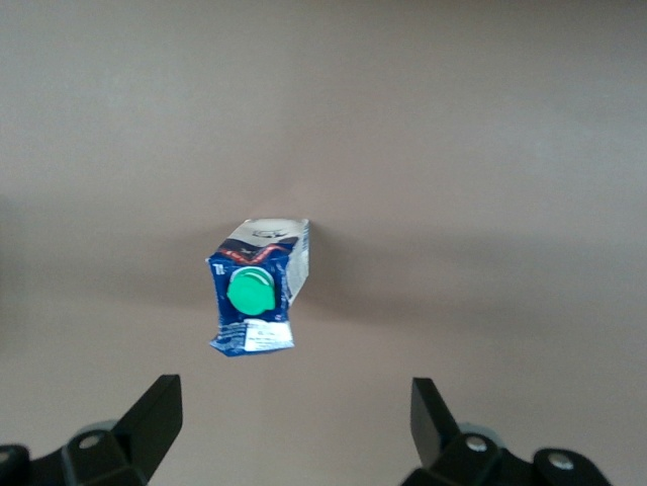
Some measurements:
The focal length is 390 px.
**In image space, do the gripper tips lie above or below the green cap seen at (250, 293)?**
In the photo, the gripper tips are below the green cap seen at (250, 293).

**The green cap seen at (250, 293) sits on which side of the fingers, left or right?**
I'm going with left.

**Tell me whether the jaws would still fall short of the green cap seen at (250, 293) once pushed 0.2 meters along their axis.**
No

